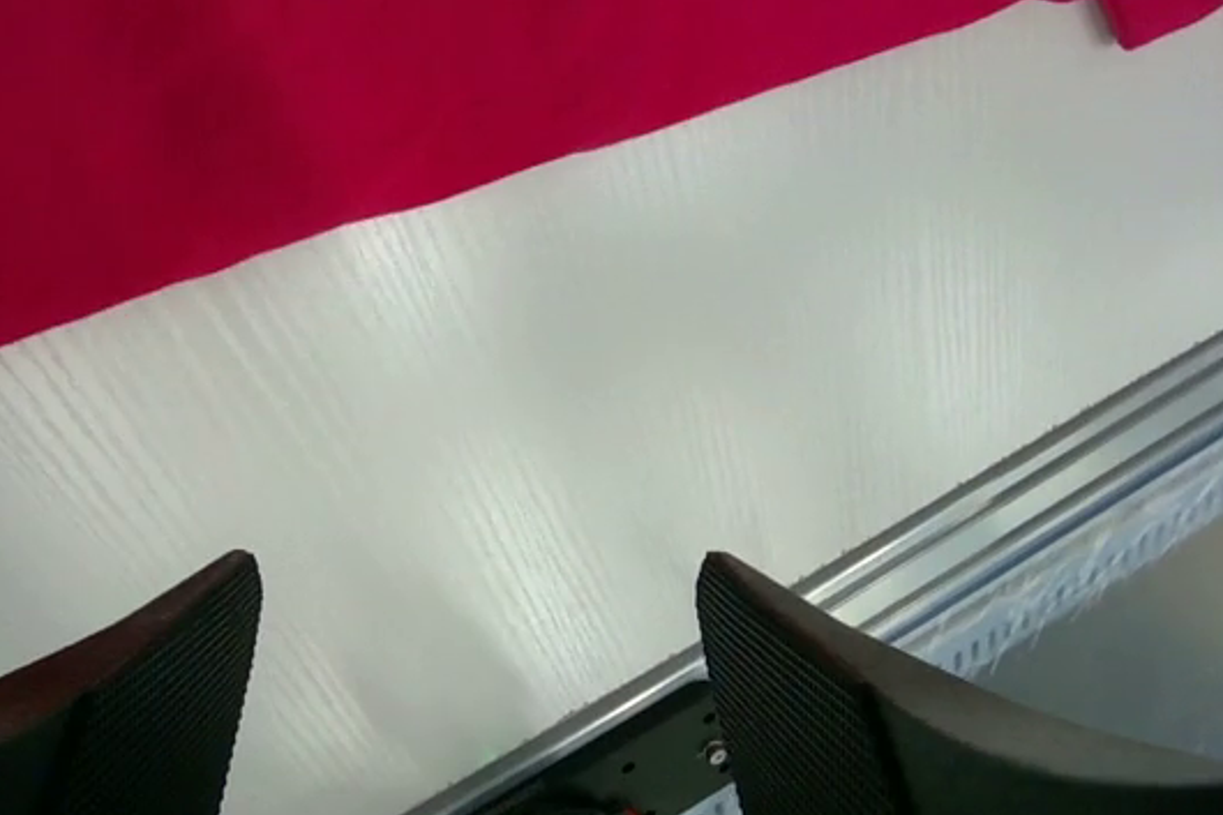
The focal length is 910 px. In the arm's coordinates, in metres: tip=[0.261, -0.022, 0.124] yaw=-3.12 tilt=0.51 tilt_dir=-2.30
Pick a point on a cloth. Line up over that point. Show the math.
Cloth: at (35, 116)
Where the gripper would land: (325, 337)
Error right in the image ~ -0.058 m
Error up in the image ~ 0.060 m
Image right, in the arm's axes = (cos(yaw), sin(yaw)) = (cos(-3.12), sin(-3.12)) = (-1.000, -0.022)
Image up, in the arm's axes = (-sin(yaw), cos(yaw)) = (0.022, -1.000)
Move = error right * image right + error up * image up = -0.058 * (-1.000, -0.022) + 0.060 * (0.022, -1.000) = (0.059, -0.059) m
New position = tip + move = (0.261, -0.022) + (0.059, -0.059) = (0.320, -0.081) m
Distance to move = sqrt(0.059**2 + (-0.059)**2) = 0.083 m
Lined up already (within 0.02 m)? 0.083 >= 0.02, so no
